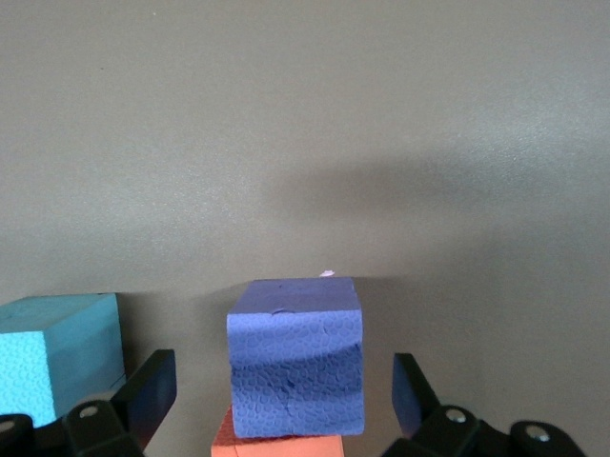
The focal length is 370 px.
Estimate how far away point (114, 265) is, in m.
0.221
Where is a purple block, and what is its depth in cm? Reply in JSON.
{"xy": [296, 367], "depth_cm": 16.2}
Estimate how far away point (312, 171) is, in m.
0.213
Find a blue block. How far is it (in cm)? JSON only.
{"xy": [57, 348], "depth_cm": 17.0}
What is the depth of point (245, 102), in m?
0.210
